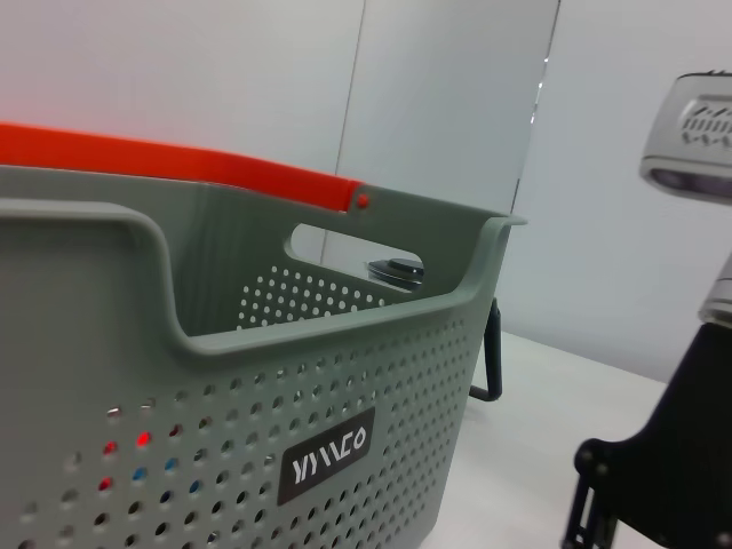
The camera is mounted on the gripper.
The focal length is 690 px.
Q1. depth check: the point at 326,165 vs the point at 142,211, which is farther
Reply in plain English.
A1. In terms of distance to the camera, between the point at 326,165 and the point at 142,211 the larger belongs to the point at 326,165.

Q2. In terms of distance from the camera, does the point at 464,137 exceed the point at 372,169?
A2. Yes.

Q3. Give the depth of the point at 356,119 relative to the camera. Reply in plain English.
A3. The point at 356,119 appears at a camera distance of 65.4 cm.

